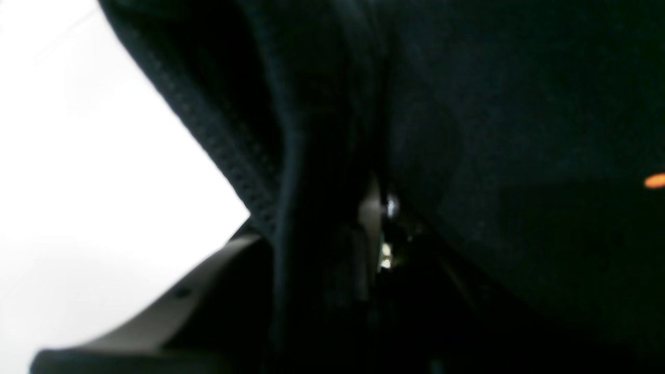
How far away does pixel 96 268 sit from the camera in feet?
0.57

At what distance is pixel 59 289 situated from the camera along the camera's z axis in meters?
0.19

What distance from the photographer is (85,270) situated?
0.18m

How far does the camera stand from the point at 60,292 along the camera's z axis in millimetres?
190

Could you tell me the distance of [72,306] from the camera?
0.608 ft

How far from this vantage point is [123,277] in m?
0.17
